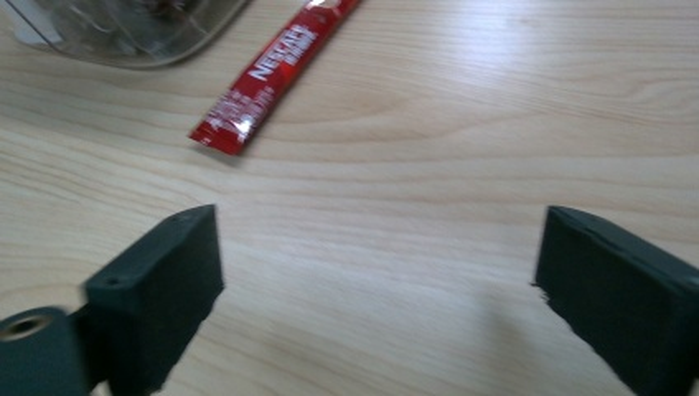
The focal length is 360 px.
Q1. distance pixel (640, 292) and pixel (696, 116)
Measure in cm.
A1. About 12.9 centimeters, straight-line.

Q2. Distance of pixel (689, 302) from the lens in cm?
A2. Around 5.6 centimeters.

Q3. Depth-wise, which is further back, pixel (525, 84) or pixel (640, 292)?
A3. pixel (525, 84)

